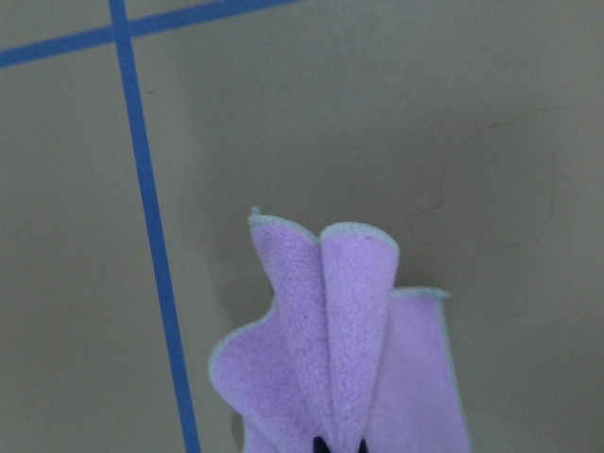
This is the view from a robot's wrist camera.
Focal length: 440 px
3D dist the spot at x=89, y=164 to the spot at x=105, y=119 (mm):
30
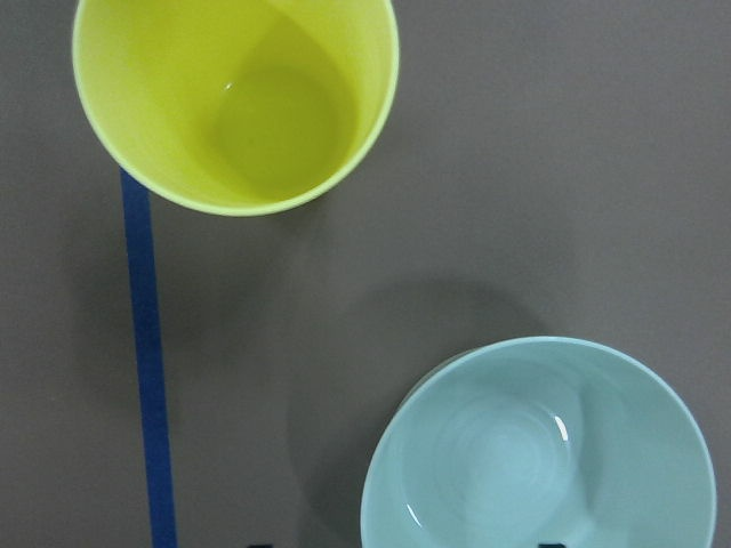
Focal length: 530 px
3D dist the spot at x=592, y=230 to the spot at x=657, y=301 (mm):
41
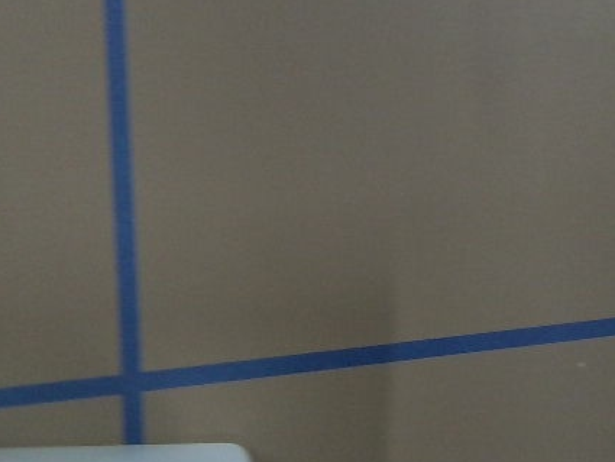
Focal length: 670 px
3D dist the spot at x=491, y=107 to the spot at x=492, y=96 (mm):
6
